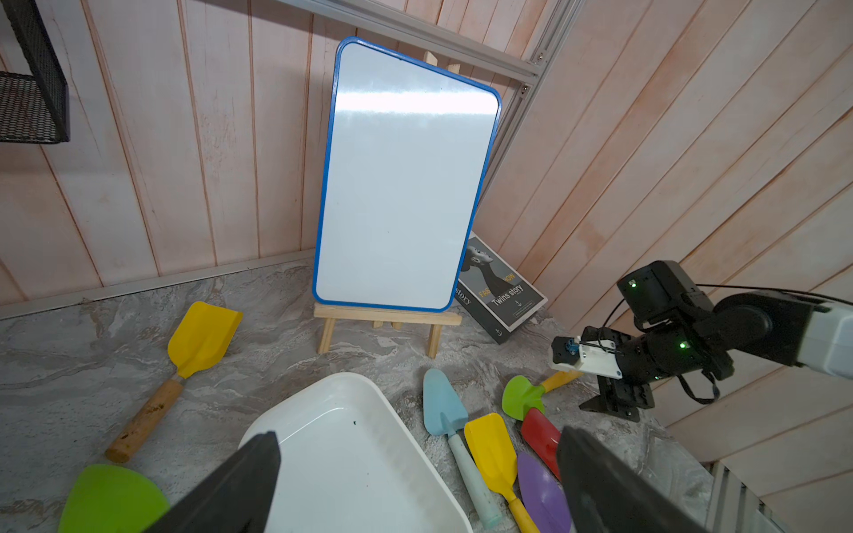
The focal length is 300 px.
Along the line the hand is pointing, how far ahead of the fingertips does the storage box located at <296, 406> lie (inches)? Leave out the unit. 6.9
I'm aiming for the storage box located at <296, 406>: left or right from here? left
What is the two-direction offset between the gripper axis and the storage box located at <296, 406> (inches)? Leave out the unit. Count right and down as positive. -5.4, 7.5
